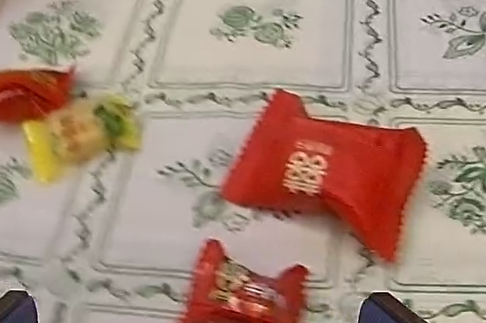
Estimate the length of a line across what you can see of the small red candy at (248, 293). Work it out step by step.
Actual size ≈ 3.7 cm
Opposite edges: (189, 283), (305, 303)
Apparent size = √((305 - 189)² + (303 - 283)²) = 118 px
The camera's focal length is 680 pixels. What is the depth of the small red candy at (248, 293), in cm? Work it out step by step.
Distance = focal length × actual size / apparent size = 680 × 3.7 / 118 = 21.3 cm
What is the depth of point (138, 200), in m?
0.252
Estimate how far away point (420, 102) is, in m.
0.258
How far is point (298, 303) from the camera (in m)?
0.205
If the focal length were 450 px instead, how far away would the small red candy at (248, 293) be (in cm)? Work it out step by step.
Distance = focal length × actual size / apparent size = 450 × 3.7 / 118 = 14.1 cm
